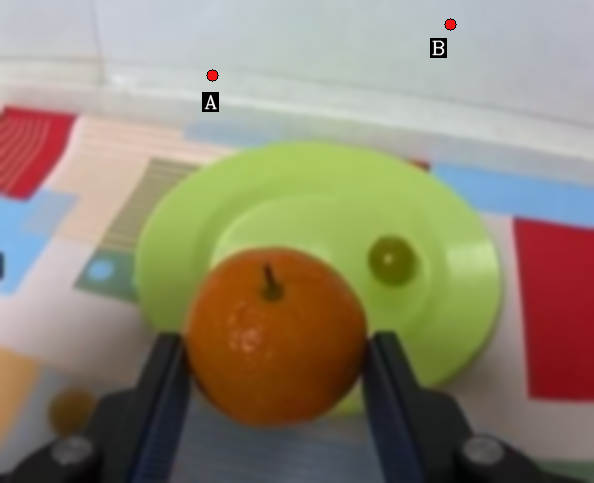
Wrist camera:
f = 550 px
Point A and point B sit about 7.2 inches from each other.
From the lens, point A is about 16.0 inches away.
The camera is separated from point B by 13.5 inches.
